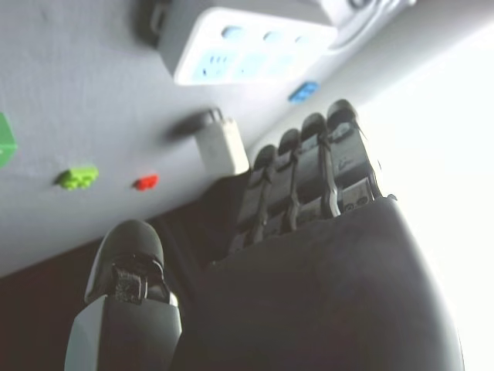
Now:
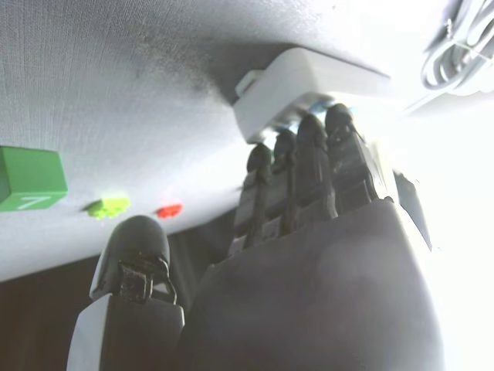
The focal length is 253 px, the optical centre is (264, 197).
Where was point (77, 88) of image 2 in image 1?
out of view
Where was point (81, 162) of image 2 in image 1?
[30, 124]
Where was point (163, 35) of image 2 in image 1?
out of view
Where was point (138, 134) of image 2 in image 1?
[74, 87]
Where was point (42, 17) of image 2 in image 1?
out of view
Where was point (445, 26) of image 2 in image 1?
out of view
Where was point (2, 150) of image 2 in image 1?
out of view
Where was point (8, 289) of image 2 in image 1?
[14, 282]
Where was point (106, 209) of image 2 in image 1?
[75, 180]
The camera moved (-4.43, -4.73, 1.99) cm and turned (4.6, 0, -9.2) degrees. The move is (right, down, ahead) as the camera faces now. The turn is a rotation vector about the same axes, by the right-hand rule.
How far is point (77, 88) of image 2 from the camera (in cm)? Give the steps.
Same point in image 1: out of view, so can't triangulate
Depth ~ 12.5 cm
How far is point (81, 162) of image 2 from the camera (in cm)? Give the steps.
Same point in image 1: (30, 124)
Lens distortion: small
Without the rotation = (30, 124) rotated by (-4.6, 0, 9.2) degrees = (49, 110)
Shift in y = 110 - 162 = -52 px
Pixels from centre = 110 - 197 = -87 px
Depth = (focal length * move down - pixels from centre * move ahead) / shift = (253 * (-4.73) - (-87) * 1.99) / (-52) = (-1196.69 - (-173.13)) / (-52) = -1023.56 / (-52) = 19.7 cm
